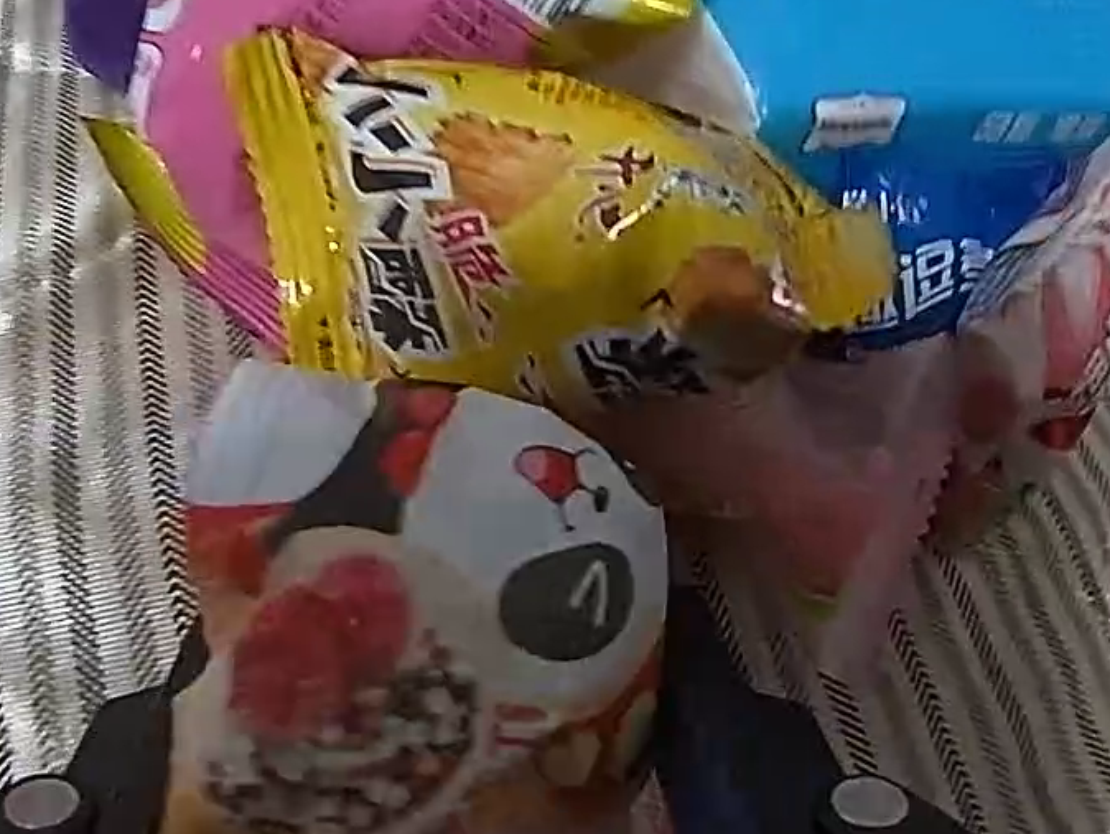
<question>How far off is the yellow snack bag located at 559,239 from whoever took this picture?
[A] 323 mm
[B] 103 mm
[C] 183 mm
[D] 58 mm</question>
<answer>B</answer>
